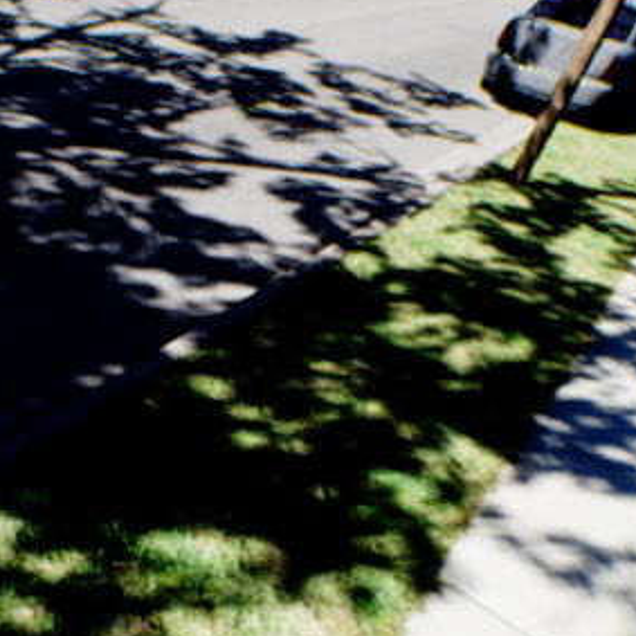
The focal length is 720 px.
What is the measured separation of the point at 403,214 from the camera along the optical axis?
761 cm

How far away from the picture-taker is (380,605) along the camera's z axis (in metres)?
3.38

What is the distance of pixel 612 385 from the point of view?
235 inches

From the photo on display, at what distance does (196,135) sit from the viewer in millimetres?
8124

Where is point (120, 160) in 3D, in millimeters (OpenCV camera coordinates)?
(-1929, -1474, 7018)

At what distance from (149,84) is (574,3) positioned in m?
6.76

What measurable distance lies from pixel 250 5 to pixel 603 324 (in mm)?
9972

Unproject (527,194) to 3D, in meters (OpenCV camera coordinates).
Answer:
(2.20, -1.26, 9.17)

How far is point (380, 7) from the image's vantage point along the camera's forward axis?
17.3 metres

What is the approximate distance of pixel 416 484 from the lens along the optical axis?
4.23 meters

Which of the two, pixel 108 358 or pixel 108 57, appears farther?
pixel 108 57

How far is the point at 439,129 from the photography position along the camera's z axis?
1087cm

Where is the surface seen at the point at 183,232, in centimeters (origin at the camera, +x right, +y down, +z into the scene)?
(-117, -69, 620)

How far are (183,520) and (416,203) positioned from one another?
17.3 ft

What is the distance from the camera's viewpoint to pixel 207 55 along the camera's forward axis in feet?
35.5

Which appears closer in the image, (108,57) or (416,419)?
(416,419)

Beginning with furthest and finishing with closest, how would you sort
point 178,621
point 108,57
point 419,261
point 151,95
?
point 108,57
point 151,95
point 419,261
point 178,621

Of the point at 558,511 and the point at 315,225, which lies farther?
the point at 315,225

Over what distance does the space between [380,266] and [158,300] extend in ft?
6.88

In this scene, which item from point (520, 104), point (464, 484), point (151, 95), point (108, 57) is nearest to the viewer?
point (464, 484)

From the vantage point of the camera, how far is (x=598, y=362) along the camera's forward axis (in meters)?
6.21

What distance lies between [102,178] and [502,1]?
734 inches

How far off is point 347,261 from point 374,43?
8.88m
